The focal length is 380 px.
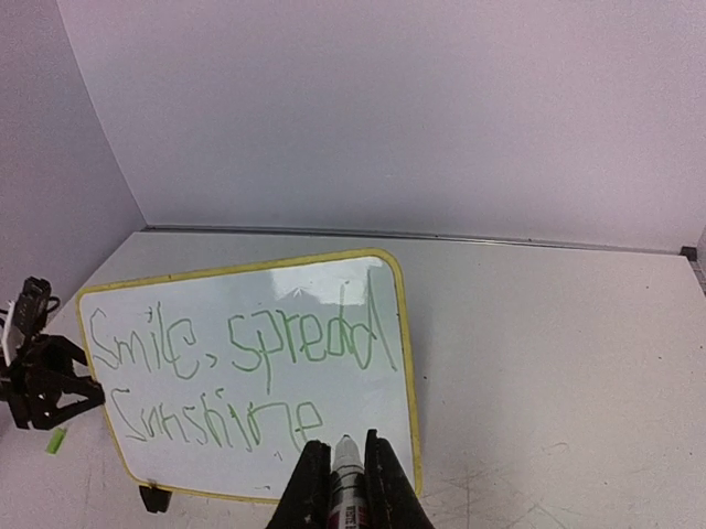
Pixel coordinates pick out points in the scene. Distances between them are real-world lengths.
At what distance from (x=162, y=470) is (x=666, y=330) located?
588 millimetres

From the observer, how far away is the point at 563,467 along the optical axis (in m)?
0.28

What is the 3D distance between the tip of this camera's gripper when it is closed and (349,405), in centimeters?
18.6

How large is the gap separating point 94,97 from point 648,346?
3.381ft

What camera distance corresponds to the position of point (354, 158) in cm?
56.7

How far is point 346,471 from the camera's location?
0.265 ft

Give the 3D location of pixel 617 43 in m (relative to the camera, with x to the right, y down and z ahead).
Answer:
(0.327, -0.267, 0.323)

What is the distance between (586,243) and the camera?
0.52 metres

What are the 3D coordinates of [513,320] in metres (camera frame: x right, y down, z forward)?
(0.201, 0.067, 0.423)

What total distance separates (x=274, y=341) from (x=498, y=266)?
351 mm

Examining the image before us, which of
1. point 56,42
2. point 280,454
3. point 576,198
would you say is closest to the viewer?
point 280,454

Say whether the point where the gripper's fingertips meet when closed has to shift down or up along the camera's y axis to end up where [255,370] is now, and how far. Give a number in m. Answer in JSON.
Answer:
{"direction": "down", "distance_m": 0.030}

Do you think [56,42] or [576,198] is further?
[56,42]

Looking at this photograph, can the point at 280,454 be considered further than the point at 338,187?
No

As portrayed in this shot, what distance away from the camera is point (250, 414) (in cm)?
28.3

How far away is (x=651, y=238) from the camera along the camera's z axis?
1.532 ft

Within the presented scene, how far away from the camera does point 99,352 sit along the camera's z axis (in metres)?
0.29

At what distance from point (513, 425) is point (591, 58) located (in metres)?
0.43

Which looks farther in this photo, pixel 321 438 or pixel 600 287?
pixel 600 287

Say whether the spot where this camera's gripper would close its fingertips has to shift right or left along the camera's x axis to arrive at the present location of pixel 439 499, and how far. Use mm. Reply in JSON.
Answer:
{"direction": "right", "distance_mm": 81}

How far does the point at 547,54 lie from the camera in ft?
1.21

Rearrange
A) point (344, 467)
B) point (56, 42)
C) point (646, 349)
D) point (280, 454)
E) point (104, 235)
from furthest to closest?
1. point (104, 235)
2. point (56, 42)
3. point (646, 349)
4. point (280, 454)
5. point (344, 467)

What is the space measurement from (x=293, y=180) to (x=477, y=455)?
50.0 centimetres

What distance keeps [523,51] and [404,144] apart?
0.22 meters

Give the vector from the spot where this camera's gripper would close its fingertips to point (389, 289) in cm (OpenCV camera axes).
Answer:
(2.8, -3.5, 16.3)

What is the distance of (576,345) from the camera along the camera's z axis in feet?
1.22

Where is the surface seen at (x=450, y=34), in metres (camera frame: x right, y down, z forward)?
(0.129, -0.283, 0.397)
